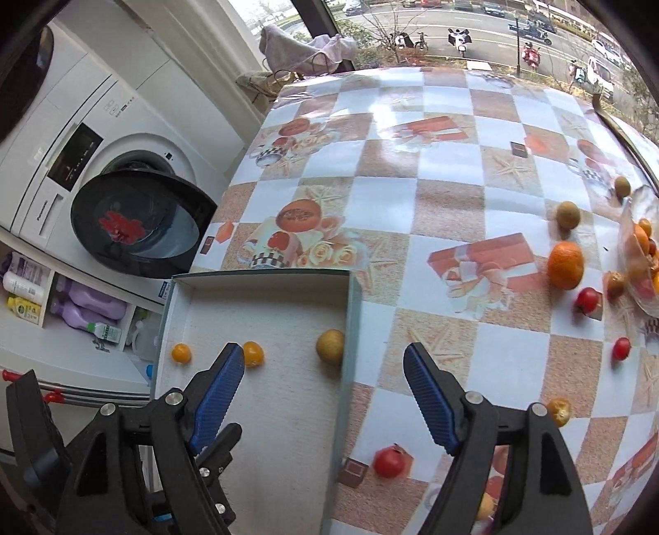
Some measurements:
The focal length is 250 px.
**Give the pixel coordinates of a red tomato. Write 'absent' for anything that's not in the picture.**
(389,462)

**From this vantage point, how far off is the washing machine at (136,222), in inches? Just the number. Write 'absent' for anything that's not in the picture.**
19.3

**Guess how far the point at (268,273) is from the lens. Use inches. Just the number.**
8.1

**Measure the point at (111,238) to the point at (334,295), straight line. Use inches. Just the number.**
26.2

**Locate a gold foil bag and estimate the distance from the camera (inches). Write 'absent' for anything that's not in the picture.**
absent

